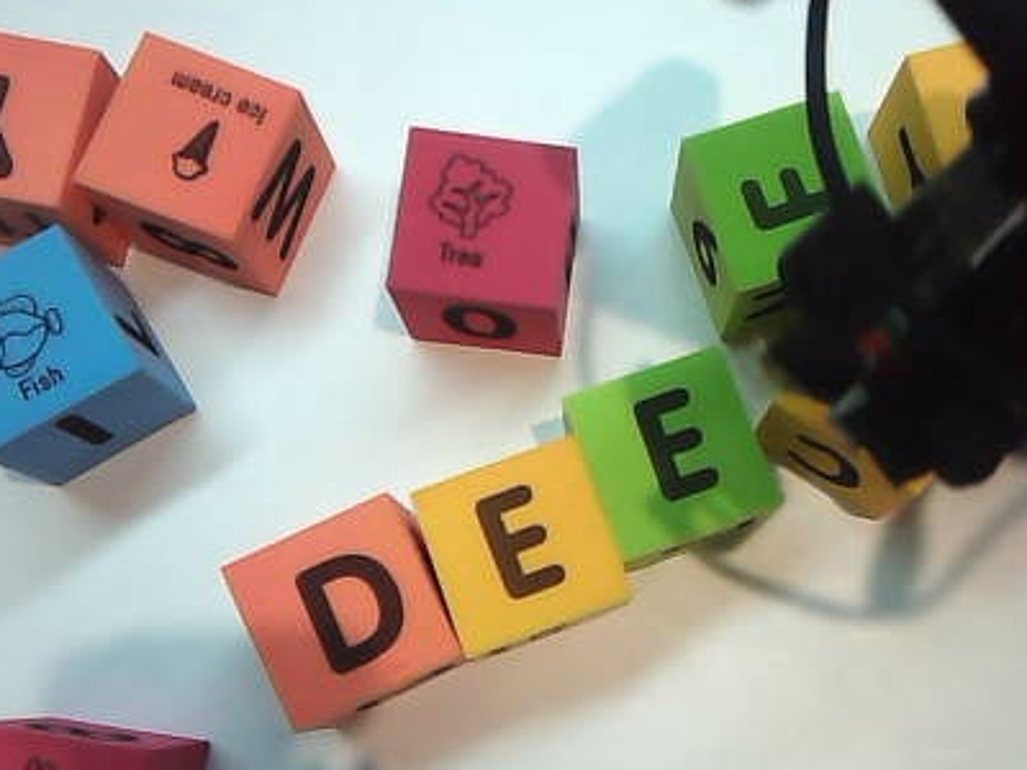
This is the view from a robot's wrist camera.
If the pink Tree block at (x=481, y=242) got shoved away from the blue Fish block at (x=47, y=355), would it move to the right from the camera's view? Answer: yes
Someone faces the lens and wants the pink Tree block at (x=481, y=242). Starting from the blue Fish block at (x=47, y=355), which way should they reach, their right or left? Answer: left
